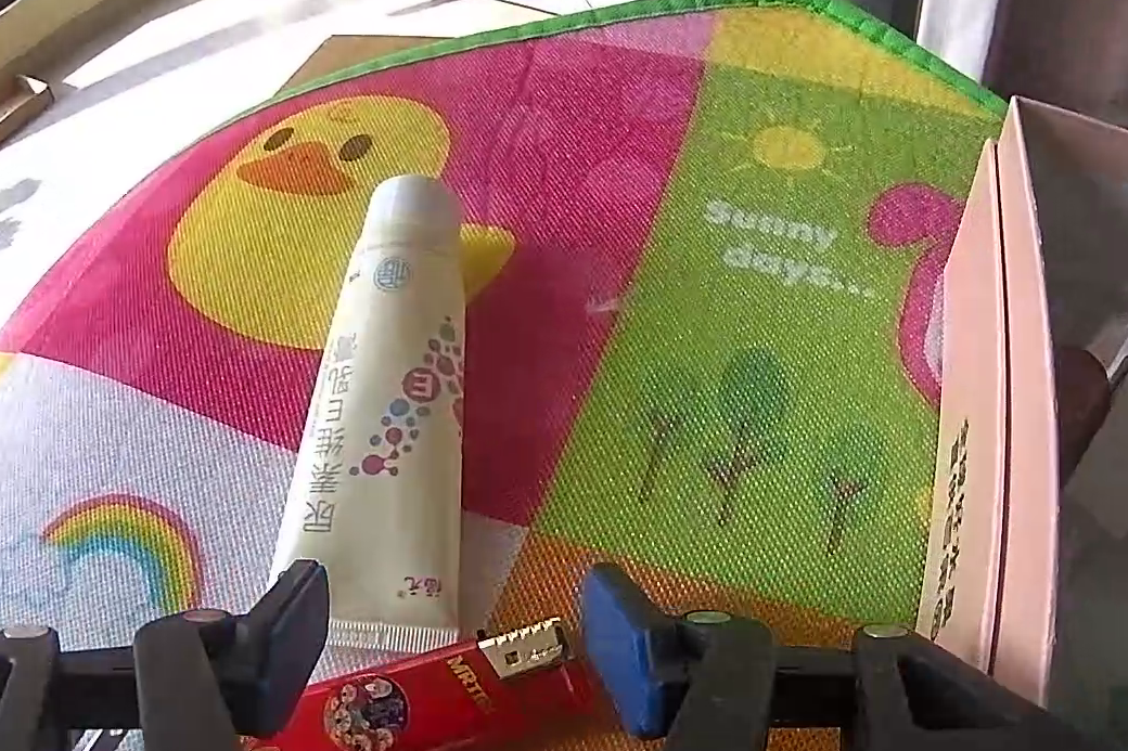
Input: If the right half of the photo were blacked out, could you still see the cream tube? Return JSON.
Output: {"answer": "yes"}
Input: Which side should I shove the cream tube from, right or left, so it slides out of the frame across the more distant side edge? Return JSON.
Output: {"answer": "left"}
